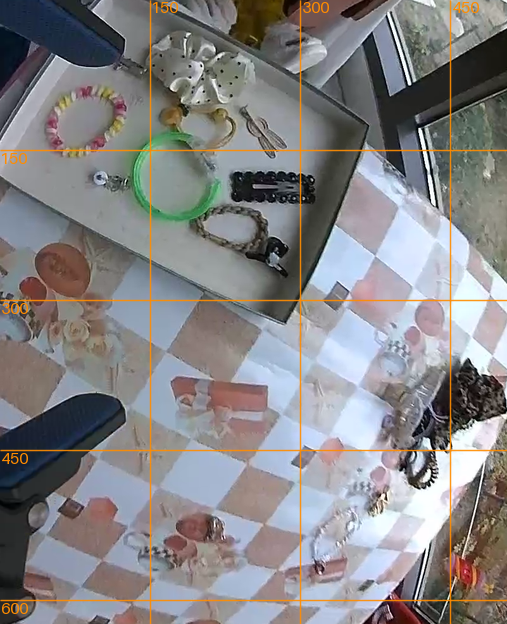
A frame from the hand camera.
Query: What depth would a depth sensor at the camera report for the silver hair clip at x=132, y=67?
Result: approx. 285 mm
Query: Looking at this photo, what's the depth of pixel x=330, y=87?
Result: approx. 960 mm
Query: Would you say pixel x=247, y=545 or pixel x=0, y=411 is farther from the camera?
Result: pixel x=247, y=545
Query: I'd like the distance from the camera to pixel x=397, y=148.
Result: approx. 840 mm
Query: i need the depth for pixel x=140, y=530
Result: approx. 357 mm
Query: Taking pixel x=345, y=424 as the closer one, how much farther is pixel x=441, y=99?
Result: approx. 244 mm
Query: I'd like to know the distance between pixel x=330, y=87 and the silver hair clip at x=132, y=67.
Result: approx. 862 mm
